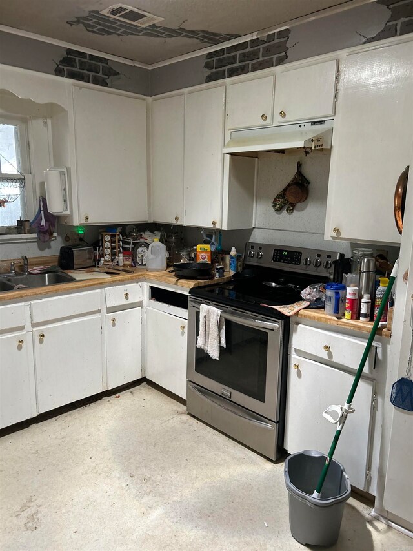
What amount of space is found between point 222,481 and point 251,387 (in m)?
0.52

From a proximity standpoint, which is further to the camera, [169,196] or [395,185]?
[169,196]

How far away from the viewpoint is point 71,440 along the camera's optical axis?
2523 millimetres

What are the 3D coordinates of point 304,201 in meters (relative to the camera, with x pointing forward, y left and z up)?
(2.77, -0.66, 0.50)

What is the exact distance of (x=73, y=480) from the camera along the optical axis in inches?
85.9

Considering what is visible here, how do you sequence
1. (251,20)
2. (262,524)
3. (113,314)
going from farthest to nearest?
(113,314) > (251,20) > (262,524)

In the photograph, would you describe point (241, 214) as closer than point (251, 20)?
No

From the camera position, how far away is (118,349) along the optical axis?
297 cm

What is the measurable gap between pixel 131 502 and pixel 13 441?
93 centimetres

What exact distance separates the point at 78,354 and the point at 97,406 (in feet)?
1.41

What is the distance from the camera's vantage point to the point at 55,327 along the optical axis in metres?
2.62

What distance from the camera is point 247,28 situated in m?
2.50

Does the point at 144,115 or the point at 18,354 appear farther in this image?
the point at 144,115

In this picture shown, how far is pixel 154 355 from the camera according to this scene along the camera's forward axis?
306 centimetres

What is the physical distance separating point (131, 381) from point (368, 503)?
1792 mm

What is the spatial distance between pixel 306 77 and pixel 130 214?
65.5 inches

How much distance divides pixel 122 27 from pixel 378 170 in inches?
69.7

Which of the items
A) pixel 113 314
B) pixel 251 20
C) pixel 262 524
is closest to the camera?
pixel 262 524

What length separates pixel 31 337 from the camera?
99.2 inches

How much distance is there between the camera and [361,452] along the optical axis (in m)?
1.98

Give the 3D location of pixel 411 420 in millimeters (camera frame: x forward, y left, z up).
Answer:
(1755, -875, -617)

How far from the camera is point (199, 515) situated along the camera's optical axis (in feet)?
6.44

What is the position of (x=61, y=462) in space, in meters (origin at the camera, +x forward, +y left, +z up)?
(2.32, 0.82, -1.05)
